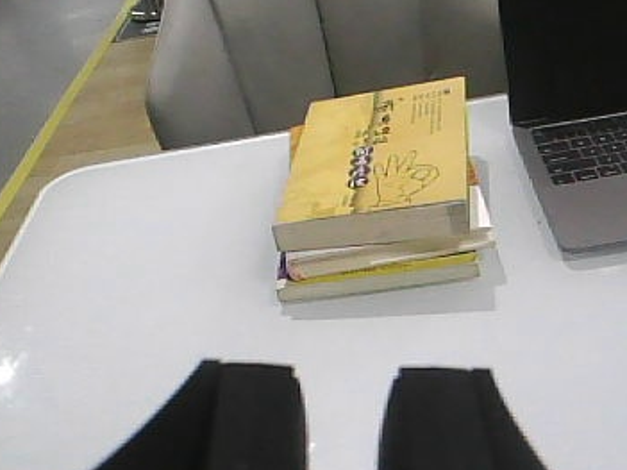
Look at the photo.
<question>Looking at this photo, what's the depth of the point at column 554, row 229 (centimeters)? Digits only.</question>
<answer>66.4</answer>
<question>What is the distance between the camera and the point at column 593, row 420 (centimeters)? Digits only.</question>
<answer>51.1</answer>
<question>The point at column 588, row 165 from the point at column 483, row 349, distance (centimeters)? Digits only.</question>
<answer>23.3</answer>
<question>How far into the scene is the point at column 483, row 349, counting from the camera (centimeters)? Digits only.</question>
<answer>58.1</answer>
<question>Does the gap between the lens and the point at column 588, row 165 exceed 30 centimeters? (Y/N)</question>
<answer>Y</answer>
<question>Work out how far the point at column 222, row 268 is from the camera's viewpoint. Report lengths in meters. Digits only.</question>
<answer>0.728</answer>
